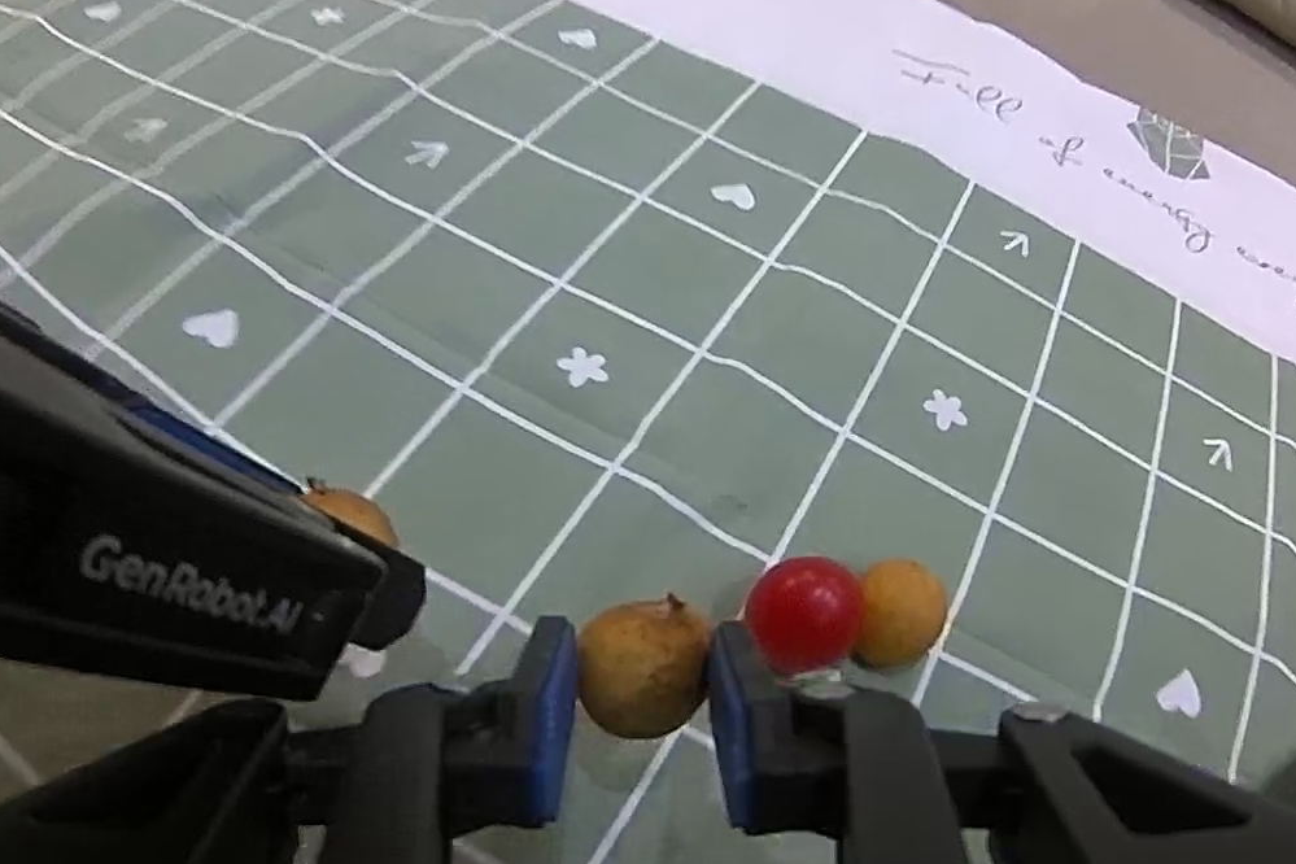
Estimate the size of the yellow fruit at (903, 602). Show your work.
Physical size ≈ 2.6 cm
Edge pixels: (898, 667), (908, 559)
Size in the image = √((908 − 898)² + (667 − 559)²) = 108 px
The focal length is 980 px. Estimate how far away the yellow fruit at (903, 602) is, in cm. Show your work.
Distance = focal length × physical size / size in the image = 980 × 2.6 / 108 = 23.6 cm
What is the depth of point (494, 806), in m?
0.090
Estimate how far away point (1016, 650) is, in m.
0.234
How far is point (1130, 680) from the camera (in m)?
0.232
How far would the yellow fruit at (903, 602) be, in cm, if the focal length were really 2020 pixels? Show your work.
Distance = focal length × physical size / size in the image = 2020 × 2.6 / 108 = 48.6 cm
